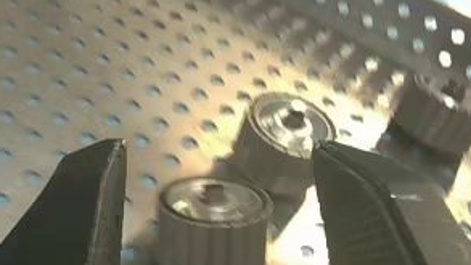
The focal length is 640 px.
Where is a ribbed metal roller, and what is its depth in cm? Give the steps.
Location: (439, 114)
Edge pixels: (419, 142), (458, 83)
Size in pixels = √((458 - 419)² + (142 - 83)²) = 71 px
Real size ≈ 3.1 cm
Depth = focal length · real size / size in pixels = 640 · 3.1 / 71 = 27.9 cm
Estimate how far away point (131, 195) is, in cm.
22.7
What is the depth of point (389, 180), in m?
0.084
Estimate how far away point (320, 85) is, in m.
0.306
